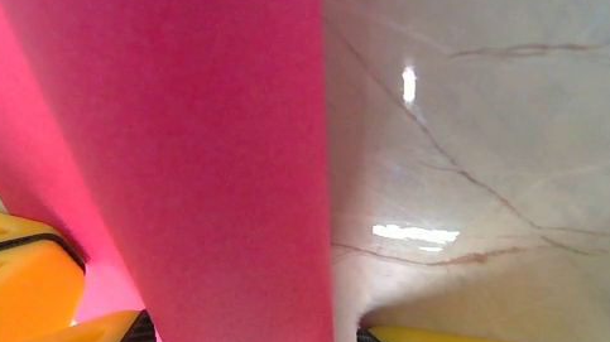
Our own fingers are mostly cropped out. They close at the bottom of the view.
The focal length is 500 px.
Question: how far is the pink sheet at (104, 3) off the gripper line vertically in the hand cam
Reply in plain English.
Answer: According to the wrist camera, the pink sheet at (104, 3) sits relative to the claw's center line at 2.5 in up.

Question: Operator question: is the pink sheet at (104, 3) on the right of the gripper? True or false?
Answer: false

